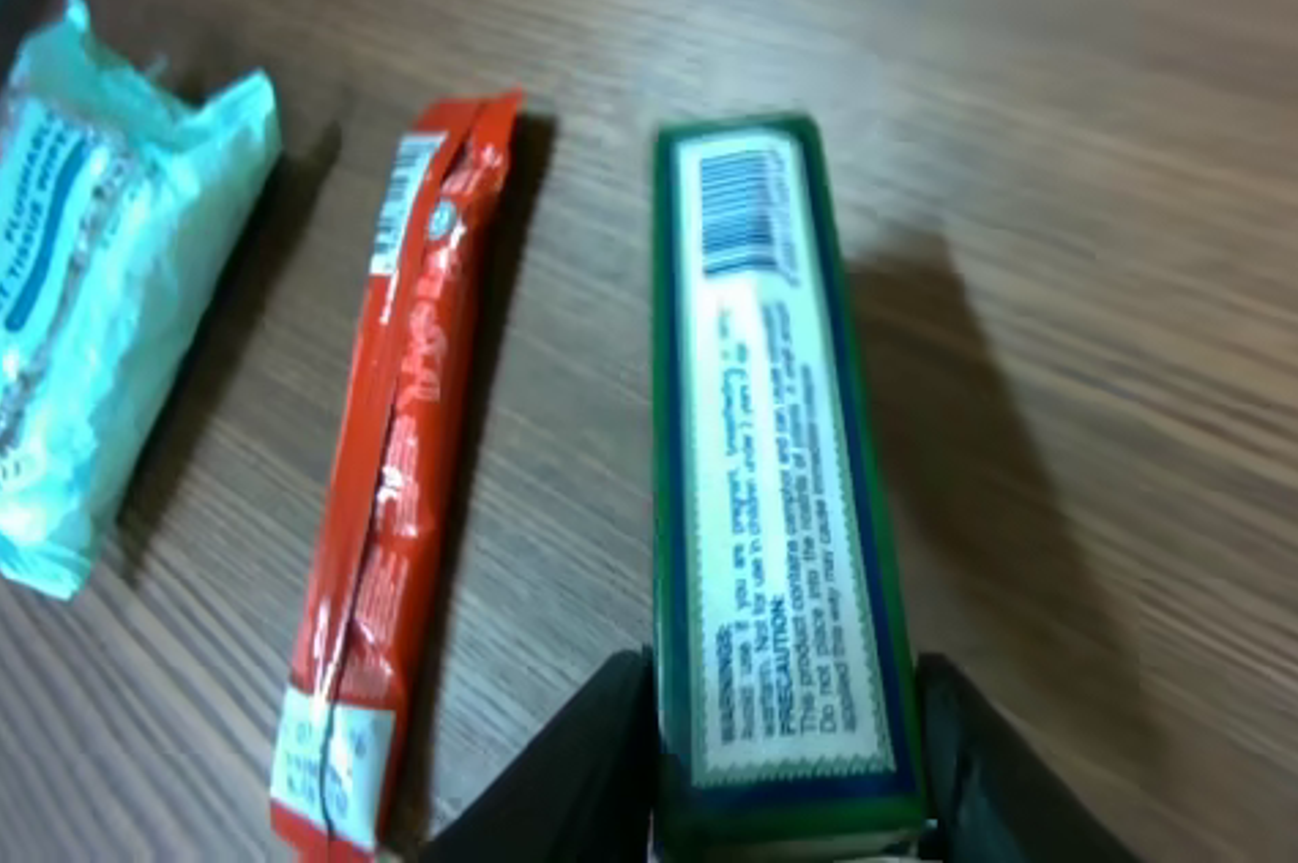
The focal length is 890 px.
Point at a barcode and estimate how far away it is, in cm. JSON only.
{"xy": [739, 208], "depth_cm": 10.7}
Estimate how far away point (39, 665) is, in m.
0.220
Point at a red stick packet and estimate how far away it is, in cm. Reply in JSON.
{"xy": [394, 457], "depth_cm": 17.1}
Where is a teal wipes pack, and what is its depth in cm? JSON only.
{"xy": [66, 320], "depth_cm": 19.2}
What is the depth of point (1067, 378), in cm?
13.4
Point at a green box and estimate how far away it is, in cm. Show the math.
Pixel: (750, 482)
Edges: (657, 503), (879, 478)
Apparent size = √((879 − 657)² + (503 − 478)²) = 223 px
Actual size ≈ 2.3 cm
Distance = focal length × actual size / apparent size = 890 × 2.3 / 223 = 9.2 cm
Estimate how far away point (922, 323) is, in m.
0.144
